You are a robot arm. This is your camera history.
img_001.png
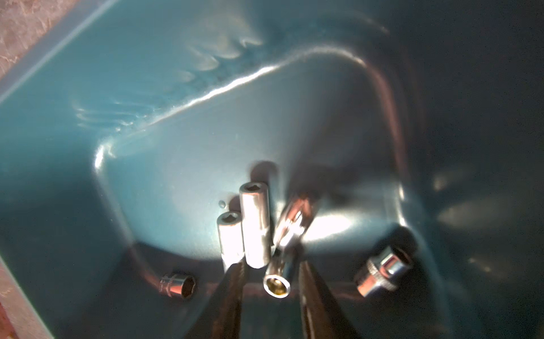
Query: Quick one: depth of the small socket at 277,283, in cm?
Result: 11.0 cm
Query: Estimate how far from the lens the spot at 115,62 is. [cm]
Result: 6.8 cm
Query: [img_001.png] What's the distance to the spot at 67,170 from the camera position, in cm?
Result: 14.4 cm
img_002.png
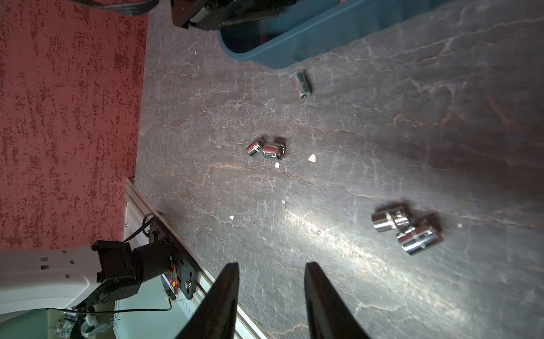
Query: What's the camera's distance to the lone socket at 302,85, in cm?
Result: 20.5 cm
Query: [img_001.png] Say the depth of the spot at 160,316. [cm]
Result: 15.5 cm
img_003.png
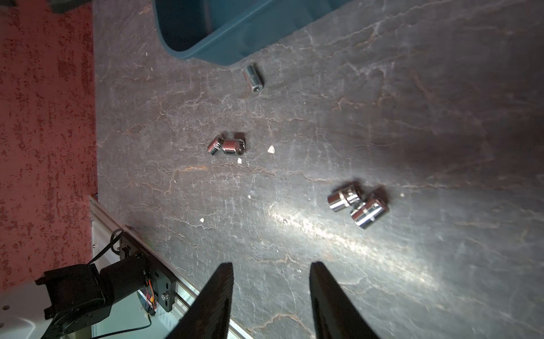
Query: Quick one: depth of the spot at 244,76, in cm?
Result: 21.2 cm
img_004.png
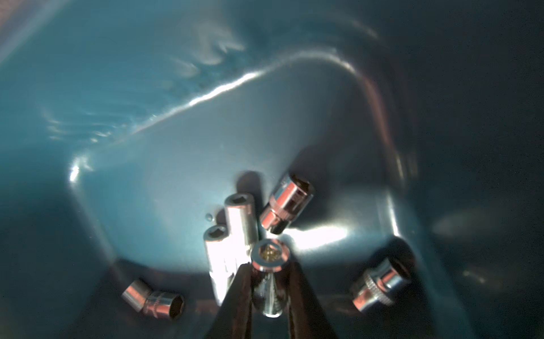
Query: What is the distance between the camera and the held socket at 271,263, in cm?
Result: 8.3 cm
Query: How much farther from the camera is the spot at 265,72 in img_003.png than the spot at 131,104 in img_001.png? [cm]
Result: 10.3 cm
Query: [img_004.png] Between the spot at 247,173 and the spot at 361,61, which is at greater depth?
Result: the spot at 247,173
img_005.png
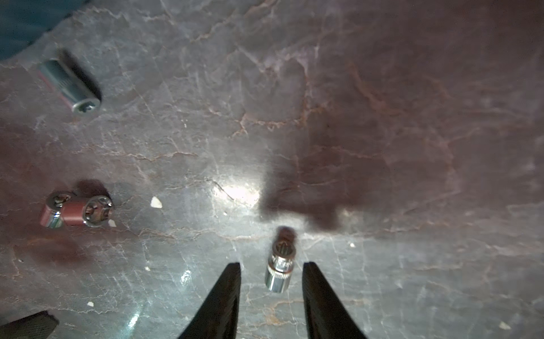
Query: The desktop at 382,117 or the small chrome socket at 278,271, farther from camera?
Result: the small chrome socket
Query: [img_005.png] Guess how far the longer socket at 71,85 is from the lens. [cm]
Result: 10.0 cm
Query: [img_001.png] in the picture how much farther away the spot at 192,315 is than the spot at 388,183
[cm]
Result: 5.2 cm
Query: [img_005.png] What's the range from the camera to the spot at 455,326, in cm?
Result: 11.5 cm
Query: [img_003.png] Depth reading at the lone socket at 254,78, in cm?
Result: 20.4 cm
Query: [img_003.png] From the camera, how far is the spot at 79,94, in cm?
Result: 48.6 cm
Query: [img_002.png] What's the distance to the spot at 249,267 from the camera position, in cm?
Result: 27.9 cm
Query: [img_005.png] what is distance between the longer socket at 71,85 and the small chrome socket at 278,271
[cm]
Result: 14.5 cm
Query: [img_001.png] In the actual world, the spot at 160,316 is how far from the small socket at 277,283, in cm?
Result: 11.6 cm
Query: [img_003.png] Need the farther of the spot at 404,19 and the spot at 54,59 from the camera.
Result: the spot at 54,59
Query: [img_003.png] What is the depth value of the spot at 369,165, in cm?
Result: 16.5 cm
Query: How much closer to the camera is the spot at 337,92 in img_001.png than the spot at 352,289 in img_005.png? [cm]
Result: 2.9 cm
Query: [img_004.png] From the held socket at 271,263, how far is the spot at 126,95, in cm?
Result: 9.7 cm
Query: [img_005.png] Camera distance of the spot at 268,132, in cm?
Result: 9.8 cm
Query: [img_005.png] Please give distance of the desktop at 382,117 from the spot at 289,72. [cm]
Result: 4.6 cm
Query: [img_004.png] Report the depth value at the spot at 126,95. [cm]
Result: 8.7 cm
